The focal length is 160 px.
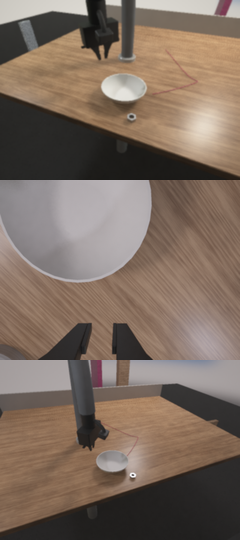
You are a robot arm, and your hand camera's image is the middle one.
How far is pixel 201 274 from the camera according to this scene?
210 millimetres

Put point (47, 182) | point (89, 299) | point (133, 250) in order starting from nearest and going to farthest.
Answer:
1. point (133, 250)
2. point (47, 182)
3. point (89, 299)

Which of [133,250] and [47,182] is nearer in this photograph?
[133,250]

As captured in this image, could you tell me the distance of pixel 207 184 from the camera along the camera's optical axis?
183 millimetres

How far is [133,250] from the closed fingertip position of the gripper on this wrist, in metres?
0.088

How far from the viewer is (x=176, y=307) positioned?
0.736ft

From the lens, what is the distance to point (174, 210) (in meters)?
0.192

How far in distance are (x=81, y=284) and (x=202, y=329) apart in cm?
18.8

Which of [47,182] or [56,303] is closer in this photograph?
[47,182]

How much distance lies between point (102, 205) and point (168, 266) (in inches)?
4.56

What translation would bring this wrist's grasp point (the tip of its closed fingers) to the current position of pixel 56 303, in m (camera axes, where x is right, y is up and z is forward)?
(-0.083, -0.012, 0.130)

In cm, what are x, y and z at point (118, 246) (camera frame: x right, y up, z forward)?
(-0.2, 2.8, 19.1)

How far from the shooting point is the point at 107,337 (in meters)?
0.245

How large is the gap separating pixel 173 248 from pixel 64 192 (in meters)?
0.152

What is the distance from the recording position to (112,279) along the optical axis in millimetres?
220

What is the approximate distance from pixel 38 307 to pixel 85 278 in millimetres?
114

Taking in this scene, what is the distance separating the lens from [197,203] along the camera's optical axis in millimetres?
188

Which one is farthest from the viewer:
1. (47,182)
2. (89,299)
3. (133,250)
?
(89,299)

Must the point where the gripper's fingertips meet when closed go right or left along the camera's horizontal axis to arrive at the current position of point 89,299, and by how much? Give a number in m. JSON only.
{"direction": "left", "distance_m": 0.032}

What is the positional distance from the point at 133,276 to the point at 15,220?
6.18 inches

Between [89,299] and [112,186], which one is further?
[89,299]

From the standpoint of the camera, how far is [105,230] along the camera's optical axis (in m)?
0.199

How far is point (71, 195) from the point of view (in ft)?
0.628

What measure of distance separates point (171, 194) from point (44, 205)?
0.155m

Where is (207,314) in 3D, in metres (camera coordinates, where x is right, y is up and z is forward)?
(0.125, -0.063, 0.224)

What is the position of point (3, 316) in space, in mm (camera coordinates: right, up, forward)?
(-183, -73, 247)
